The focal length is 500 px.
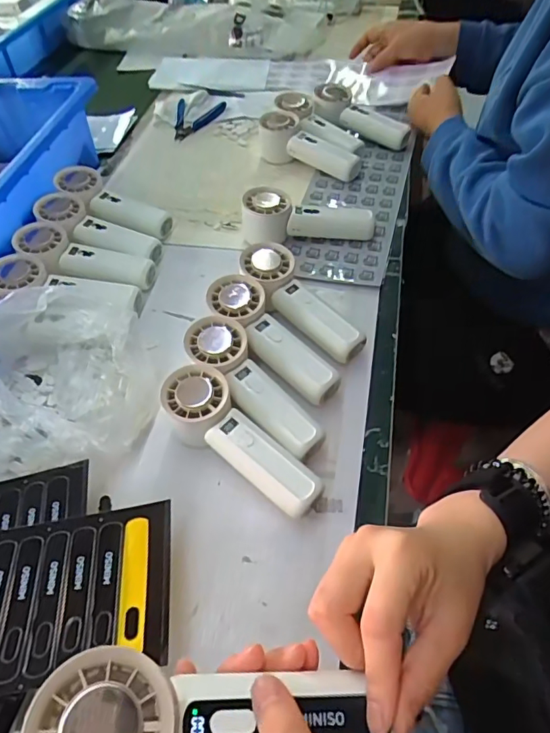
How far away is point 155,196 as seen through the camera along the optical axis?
0.70 metres

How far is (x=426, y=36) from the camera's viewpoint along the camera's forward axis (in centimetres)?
112.2

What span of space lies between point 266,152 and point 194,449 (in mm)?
517

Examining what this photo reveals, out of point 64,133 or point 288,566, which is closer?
point 288,566

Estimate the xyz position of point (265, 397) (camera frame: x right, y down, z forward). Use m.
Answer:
(-0.008, 0.027, 0.435)

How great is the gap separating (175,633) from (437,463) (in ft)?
2.93

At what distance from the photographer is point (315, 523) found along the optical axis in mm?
395

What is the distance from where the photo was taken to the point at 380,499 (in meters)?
0.41

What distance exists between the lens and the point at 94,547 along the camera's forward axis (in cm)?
35.4

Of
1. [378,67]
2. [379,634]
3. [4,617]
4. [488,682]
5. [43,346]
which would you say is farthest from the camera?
[378,67]

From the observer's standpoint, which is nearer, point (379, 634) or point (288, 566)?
point (379, 634)

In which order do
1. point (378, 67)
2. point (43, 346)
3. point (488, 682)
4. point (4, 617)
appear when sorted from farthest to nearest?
point (378, 67)
point (43, 346)
point (488, 682)
point (4, 617)

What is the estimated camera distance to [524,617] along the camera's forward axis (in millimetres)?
290

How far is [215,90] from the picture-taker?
1005 millimetres

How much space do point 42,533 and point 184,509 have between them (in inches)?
4.22

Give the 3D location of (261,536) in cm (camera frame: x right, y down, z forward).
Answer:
(-1.0, 13.3, 39.1)

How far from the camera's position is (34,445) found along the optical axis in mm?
405

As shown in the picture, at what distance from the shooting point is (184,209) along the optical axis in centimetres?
69.8

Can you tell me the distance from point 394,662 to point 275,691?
0.05 meters

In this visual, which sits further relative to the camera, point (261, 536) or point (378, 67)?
point (378, 67)

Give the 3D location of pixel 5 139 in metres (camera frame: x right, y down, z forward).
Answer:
(-0.473, -0.399, 0.875)

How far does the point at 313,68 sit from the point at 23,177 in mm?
717

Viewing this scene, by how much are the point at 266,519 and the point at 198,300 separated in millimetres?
274
